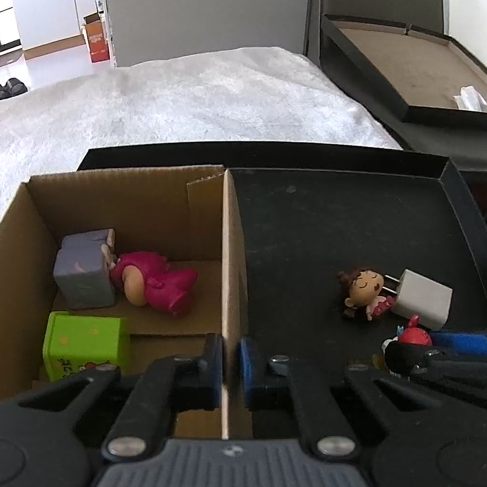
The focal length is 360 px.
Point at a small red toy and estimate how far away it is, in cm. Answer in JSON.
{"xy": [141, 275], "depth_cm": 24.2}
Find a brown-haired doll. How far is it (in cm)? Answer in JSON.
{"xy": [362, 284], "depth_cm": 24.9}
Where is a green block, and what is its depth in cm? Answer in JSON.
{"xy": [75, 340], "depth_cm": 20.0}
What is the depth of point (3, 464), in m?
0.047
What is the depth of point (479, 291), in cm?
27.3
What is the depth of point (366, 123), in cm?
43.5
